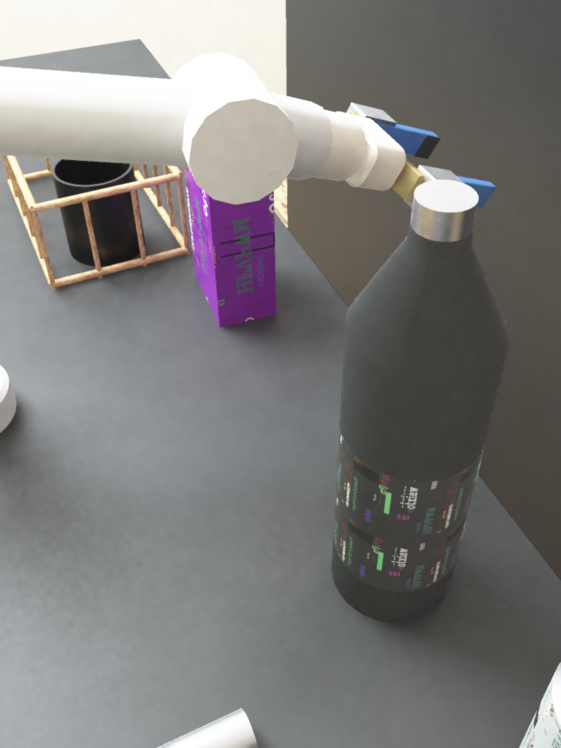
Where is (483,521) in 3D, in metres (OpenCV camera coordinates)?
(0.158, 0.115, 0.609)

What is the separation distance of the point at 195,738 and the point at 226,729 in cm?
1.9

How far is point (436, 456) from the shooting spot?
42.8 cm

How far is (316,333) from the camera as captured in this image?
0.779 meters

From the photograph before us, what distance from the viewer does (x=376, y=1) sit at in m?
1.147

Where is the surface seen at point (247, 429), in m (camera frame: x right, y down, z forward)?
(-0.028, 0.049, 0.684)

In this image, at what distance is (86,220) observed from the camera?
0.804 meters

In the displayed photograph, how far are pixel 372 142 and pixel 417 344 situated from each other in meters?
0.235

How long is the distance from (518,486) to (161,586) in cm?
71.9

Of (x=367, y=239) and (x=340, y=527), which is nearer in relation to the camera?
(x=340, y=527)

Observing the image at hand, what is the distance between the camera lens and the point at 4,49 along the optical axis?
2516 mm

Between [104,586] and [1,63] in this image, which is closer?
[104,586]

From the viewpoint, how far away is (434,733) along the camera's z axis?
491 mm

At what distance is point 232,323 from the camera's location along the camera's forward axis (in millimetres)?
789

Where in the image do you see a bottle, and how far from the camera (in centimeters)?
(416,410), 40.4 centimeters

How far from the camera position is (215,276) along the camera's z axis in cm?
74.5

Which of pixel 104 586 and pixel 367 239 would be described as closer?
pixel 104 586

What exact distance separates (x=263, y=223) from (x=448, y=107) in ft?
1.502
